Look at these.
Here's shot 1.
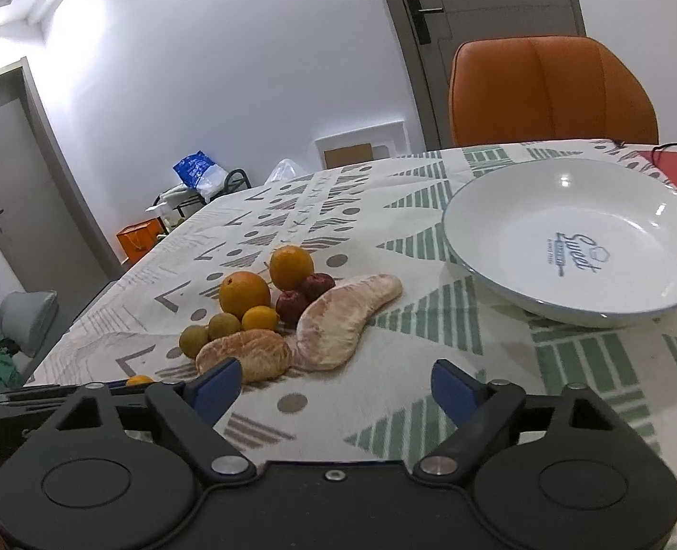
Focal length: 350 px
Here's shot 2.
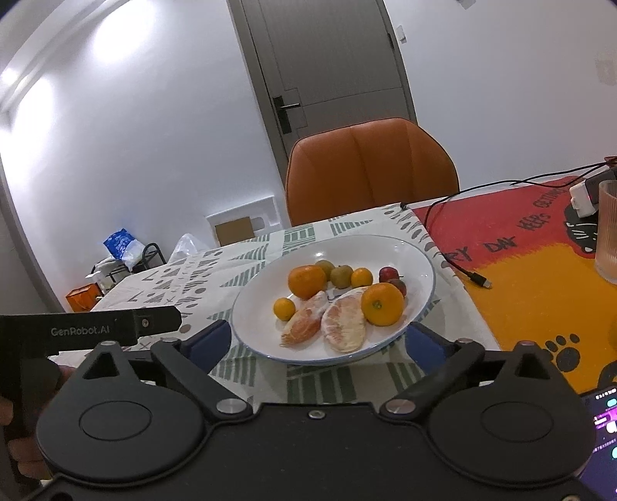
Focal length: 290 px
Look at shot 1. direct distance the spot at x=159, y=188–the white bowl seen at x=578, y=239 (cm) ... 242.0
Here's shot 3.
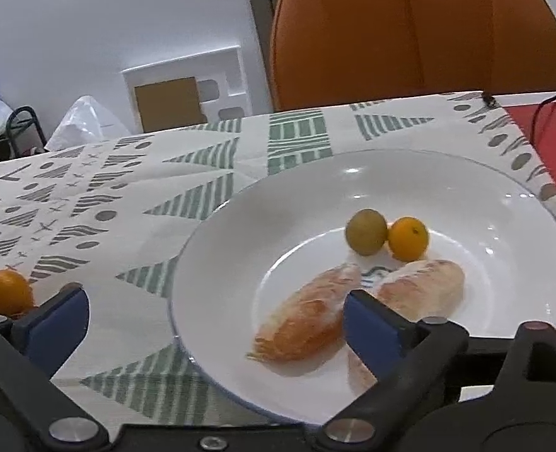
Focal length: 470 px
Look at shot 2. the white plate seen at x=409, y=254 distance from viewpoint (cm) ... 30.1
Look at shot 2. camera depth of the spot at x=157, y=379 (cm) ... 7.6
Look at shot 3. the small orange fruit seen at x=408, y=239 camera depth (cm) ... 25.7
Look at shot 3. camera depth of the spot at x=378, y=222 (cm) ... 26.8
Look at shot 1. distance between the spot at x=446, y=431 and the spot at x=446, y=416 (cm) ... 0.9
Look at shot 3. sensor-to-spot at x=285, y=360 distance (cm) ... 22.3
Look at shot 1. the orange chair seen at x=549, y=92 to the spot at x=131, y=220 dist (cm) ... 270.7
